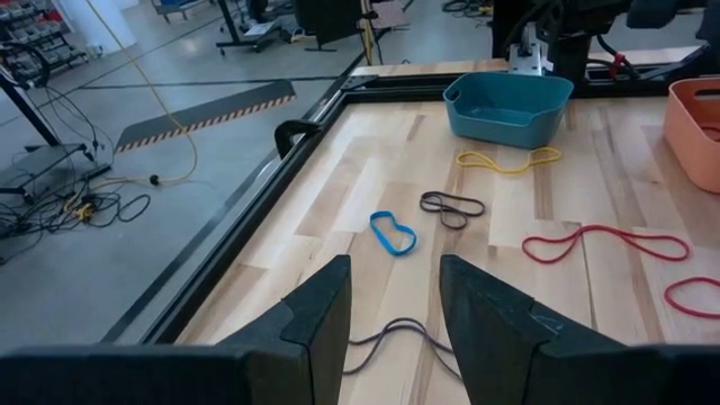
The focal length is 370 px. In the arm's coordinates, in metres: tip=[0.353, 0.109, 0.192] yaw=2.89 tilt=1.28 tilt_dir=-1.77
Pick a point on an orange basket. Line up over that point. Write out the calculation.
Orange basket: at (689, 146)
Where the gripper would land: below the picture
Gap right in the picture ≈ 0.307 m
Gap up in the picture ≈ 0.261 m
Picture right, in the arm's axes = (cos(yaw), sin(yaw)) = (cos(2.89), sin(2.89)) = (-0.969, 0.249)
Picture up, in the arm's axes = (-sin(yaw), cos(yaw)) = (-0.249, -0.969)
Move = gap right * picture right + gap up * picture up = 0.307 * (-0.969, 0.249) + 0.261 * (-0.249, -0.969) = (-0.362, -0.176) m
Target = tip + move = (0.353, 0.109) + (-0.362, -0.176) = (-0.009, -0.067) m
Distance to move = sqrt((-0.362)^2 + (-0.176)^2) = 0.403 m
Lined up already (within 0.02 m)? 0.403 >= 0.02, so no
